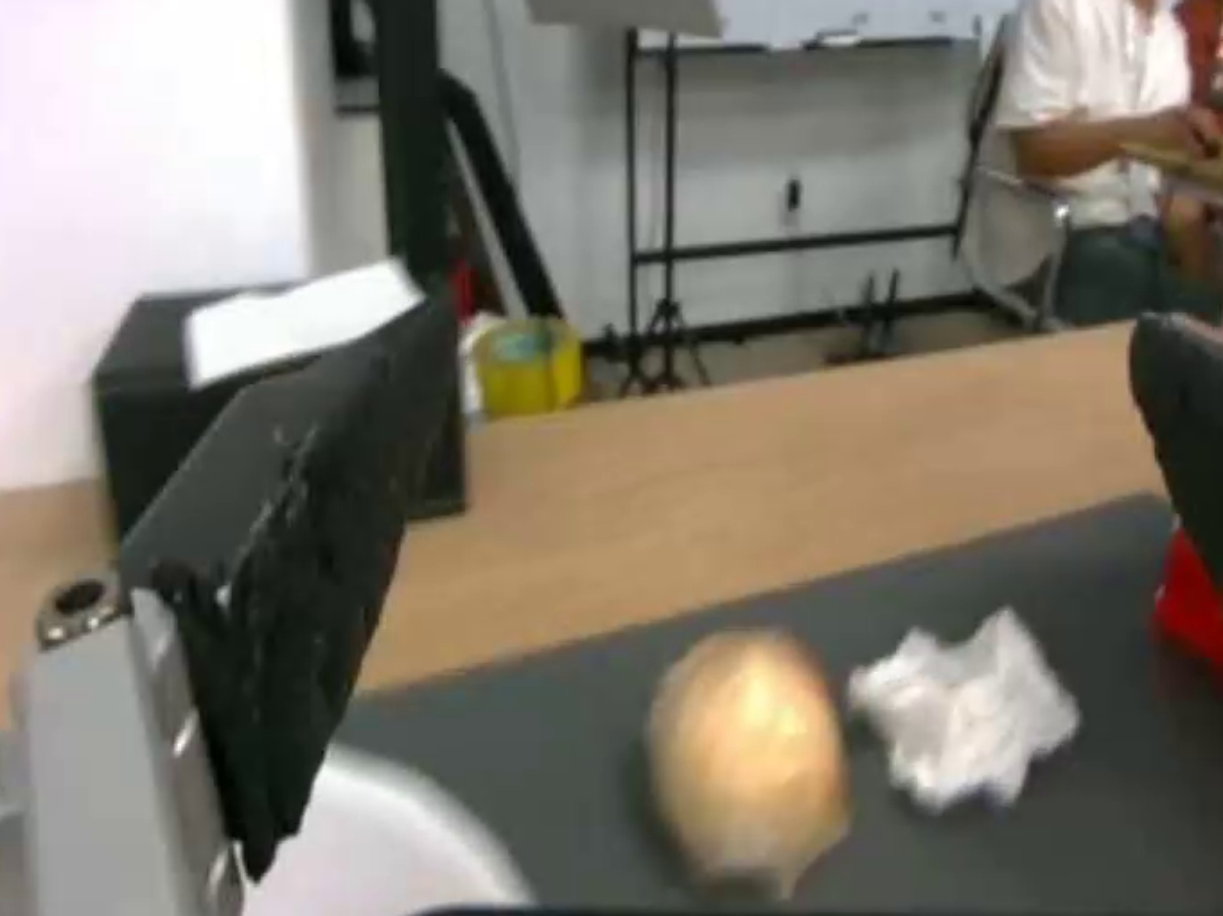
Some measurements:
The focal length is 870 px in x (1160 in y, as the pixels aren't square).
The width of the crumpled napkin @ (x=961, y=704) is 8.5 centimetres.
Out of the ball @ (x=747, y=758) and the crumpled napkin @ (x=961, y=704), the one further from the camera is the crumpled napkin.
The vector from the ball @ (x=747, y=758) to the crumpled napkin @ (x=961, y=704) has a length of 11.2 centimetres.
